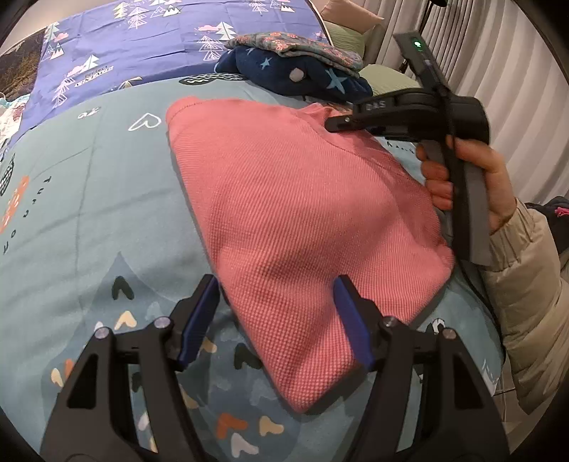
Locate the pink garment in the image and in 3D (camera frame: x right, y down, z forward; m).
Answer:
(302,220), at (0.014, -0.002, 0.114)

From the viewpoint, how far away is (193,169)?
13.6 centimetres

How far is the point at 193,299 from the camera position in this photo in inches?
3.50

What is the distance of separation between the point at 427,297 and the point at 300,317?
88mm

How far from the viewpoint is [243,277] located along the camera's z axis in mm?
98

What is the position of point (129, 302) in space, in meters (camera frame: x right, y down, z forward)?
(-0.080, 0.043, 0.095)

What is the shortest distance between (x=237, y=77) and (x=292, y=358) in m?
0.475

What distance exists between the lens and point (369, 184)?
0.157 metres

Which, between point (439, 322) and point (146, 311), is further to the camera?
point (439, 322)

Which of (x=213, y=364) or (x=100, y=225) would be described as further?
(x=100, y=225)

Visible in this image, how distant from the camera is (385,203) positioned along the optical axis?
15.1 centimetres

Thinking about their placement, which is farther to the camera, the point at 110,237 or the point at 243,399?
the point at 110,237

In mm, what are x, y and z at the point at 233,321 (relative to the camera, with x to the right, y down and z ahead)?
(-22, 50, 104)

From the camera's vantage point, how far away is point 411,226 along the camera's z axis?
5.91 inches

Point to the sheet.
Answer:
(160, 46)

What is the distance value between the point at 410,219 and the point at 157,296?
18.7cm

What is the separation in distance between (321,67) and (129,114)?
1.016ft

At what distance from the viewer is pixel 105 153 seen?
168mm

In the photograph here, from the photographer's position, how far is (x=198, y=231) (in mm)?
135
